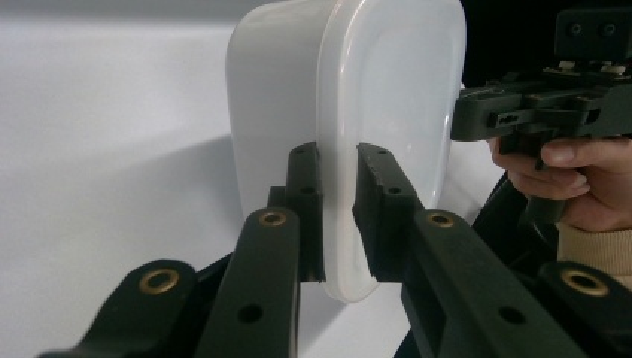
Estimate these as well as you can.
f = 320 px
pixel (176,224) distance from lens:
156 mm
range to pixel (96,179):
142 mm
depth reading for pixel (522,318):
49 mm
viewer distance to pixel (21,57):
143 mm
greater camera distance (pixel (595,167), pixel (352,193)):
pixel (595,167)
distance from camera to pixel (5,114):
131 mm
